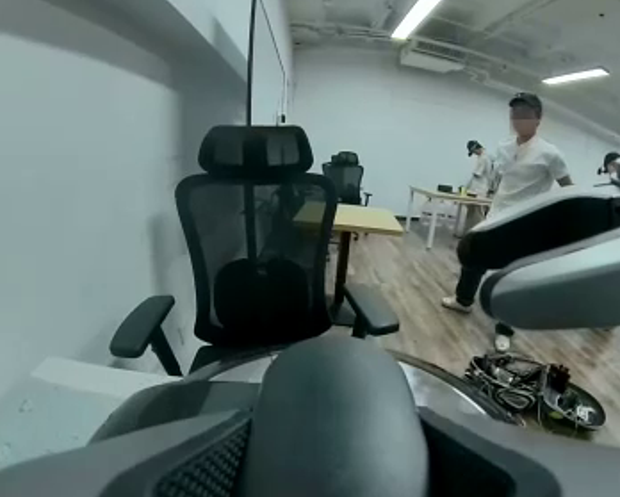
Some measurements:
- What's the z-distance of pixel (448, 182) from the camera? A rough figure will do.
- 4.31 m
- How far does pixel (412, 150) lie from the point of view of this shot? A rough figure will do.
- 4.28 m
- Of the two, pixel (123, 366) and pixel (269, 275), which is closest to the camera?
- pixel (123, 366)
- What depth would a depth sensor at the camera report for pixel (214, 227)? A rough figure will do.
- 0.85 m
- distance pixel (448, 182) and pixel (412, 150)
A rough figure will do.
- 0.84 m
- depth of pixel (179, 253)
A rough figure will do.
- 1.05 m
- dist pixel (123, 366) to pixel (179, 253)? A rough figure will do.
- 0.51 m
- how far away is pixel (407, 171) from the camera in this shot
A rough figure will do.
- 4.33 m
